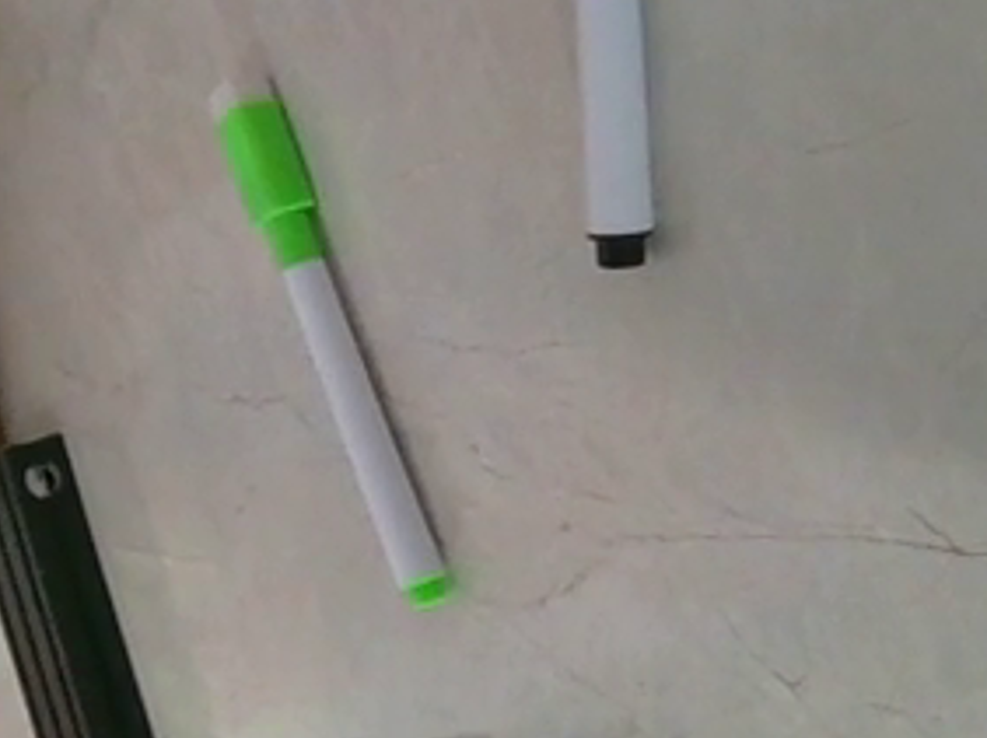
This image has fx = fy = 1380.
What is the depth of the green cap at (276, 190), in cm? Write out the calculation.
Actual span: about 3.5 cm
Edges: (246, 99), (300, 262)
Apparent span = sqrt((300 - 246)^2 + (262 - 99)^2) = 172 px
Distance from the camera = focal length * actual span / apparent span = 1380 * 3.5 / 172 = 28.1 cm
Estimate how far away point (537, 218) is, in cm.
22.7
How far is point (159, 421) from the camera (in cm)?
37.1
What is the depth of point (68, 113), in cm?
37.8
